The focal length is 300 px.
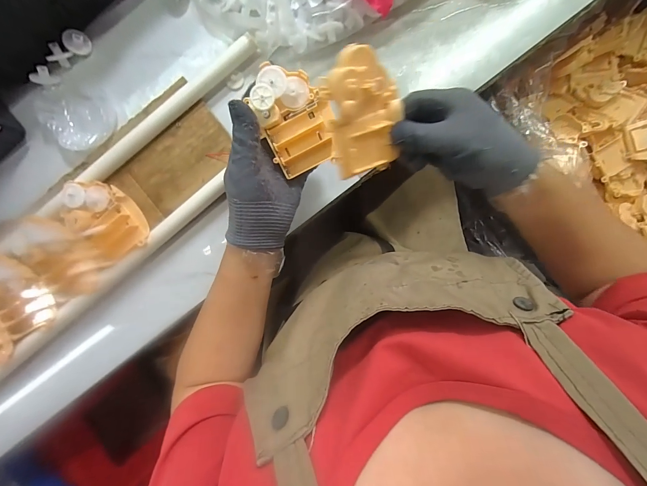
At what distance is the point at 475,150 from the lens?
248mm

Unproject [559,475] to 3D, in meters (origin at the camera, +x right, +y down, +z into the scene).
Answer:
(0.113, 0.111, 0.144)

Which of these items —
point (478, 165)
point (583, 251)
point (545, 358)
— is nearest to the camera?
point (545, 358)

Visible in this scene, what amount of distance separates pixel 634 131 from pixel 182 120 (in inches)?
27.21

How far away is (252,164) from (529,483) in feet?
0.871

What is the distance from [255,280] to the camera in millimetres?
305

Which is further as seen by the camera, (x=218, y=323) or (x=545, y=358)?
(x=218, y=323)

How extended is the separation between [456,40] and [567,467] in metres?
0.418

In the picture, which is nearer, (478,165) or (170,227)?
(478,165)

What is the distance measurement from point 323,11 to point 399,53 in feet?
0.330

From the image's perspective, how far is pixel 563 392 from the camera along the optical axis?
0.166 meters

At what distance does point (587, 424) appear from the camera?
0.152m

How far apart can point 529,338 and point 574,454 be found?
0.205 ft

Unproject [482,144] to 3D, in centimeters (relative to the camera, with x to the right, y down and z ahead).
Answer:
(13.0, -8.1, 24.8)

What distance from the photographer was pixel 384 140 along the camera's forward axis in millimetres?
272

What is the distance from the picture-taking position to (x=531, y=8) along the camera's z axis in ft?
1.166

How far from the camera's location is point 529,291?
0.226 meters

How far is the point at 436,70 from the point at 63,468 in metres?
1.066

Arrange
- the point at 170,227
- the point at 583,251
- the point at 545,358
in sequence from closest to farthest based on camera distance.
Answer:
the point at 545,358 < the point at 583,251 < the point at 170,227

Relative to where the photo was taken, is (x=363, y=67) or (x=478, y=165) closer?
(x=363, y=67)

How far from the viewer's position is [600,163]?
50.5cm

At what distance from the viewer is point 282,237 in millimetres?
302

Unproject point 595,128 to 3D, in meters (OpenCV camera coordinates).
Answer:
(0.450, -0.188, 0.501)
